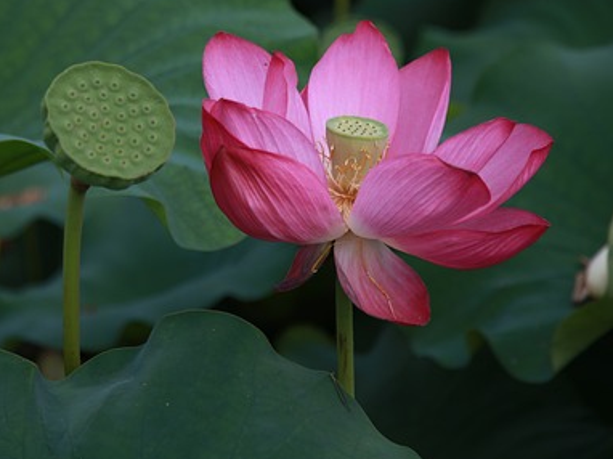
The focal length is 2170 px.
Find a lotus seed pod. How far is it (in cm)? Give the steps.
Position in the image: (106, 124)
Endpoints: (48, 87), (164, 162)
Span in pixels = sqrt((164 - 48)^2 + (162 - 87)^2) = 138 px
Physical span ≈ 8.2 cm
Depth = focal length * physical span / span in pixels = 2170 * 8.2 / 138 = 128.9 cm
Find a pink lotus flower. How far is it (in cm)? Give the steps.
Position in the image: (363, 167)
Endpoints: (206, 100), (536, 238)
Span in pixels = sqrt((536 - 206)^2 + (238 - 100)^2) = 358 px
Physical span ≈ 21.1 cm
Depth = focal length * physical span / span in pixels = 2170 * 21.1 / 358 = 127.9 cm
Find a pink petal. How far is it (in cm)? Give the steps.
Position in the image: (477, 239)
Endpoints: (395, 247), (548, 227)
Span in pixels = sqrt((548 - 395)^2 + (247 - 227)^2) = 154 px
Physical span ≈ 8.9 cm
Depth = focal length * physical span / span in pixels = 2170 * 8.9 / 154 = 125.4 cm
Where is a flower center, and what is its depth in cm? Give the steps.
Position in the image: (352, 156)
Endpoints: (339, 209), (361, 117)
Span in pixels = sqrt((361 - 339)^2 + (209 - 117)^2) = 95 px
Physical span ≈ 5.8 cm
Depth = focal length * physical span / span in pixels = 2170 * 5.8 / 95 = 132.5 cm
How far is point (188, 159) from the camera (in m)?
1.556
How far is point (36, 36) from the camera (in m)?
1.728
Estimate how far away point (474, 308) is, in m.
1.715
